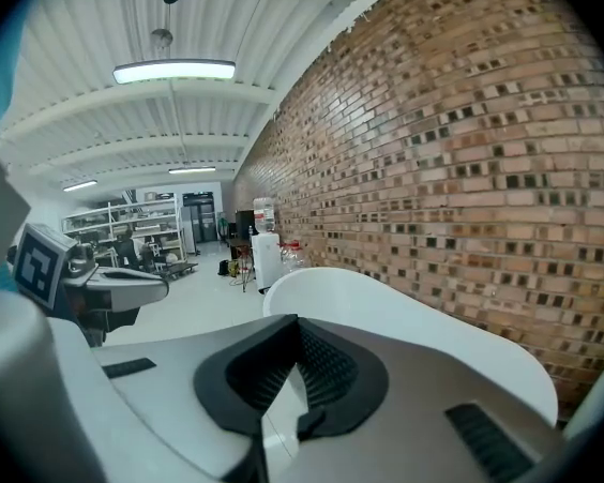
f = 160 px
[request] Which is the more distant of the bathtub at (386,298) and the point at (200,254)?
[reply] the point at (200,254)
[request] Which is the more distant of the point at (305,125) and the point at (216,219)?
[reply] the point at (216,219)
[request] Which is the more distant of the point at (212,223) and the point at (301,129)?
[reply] the point at (212,223)
